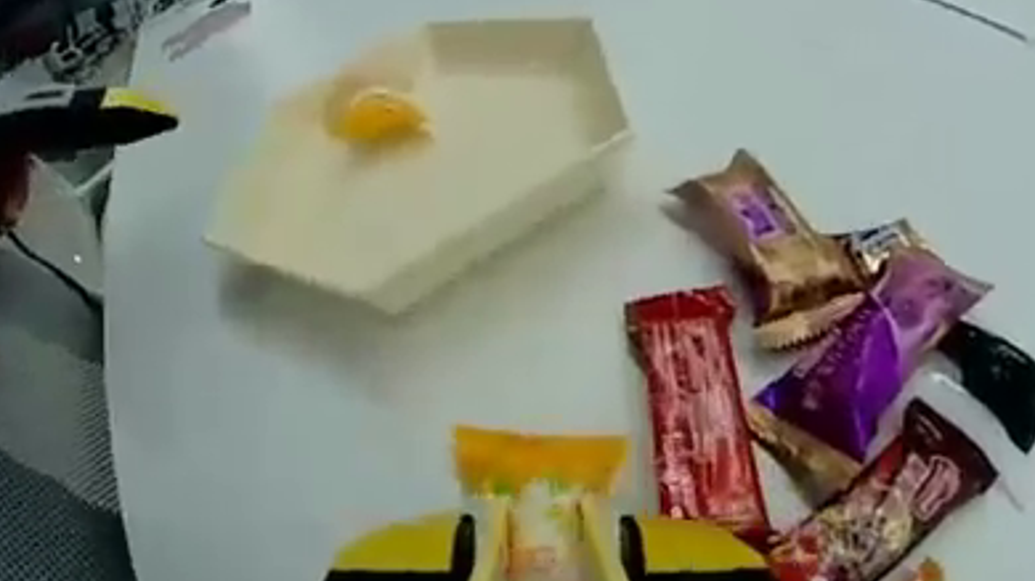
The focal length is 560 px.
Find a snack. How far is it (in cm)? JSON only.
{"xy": [678, 330], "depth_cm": 16.5}
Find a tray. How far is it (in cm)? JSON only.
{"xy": [378, 226], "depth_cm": 24.2}
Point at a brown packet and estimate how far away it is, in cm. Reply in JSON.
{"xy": [802, 277], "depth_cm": 16.4}
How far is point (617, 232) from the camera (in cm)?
21.6
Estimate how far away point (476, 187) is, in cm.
24.6
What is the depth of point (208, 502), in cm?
16.8
